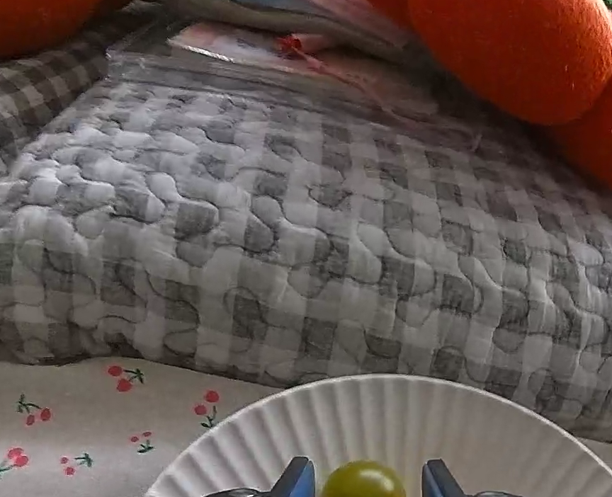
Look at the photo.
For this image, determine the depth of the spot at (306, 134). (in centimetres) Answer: Along the camera's viewing axis, the spot at (306, 134) is 28.5 centimetres out.
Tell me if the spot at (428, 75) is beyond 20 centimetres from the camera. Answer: yes
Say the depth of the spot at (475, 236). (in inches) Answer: The spot at (475, 236) lies at roughly 9.7 inches from the camera.
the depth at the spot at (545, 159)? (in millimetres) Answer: Relative to the camera, the spot at (545, 159) sits at a depth of 338 millimetres.
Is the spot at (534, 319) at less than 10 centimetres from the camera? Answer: no
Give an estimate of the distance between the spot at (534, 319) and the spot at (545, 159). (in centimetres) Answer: As the crow flies, the spot at (534, 319) to the spot at (545, 159) is 15.6 centimetres.
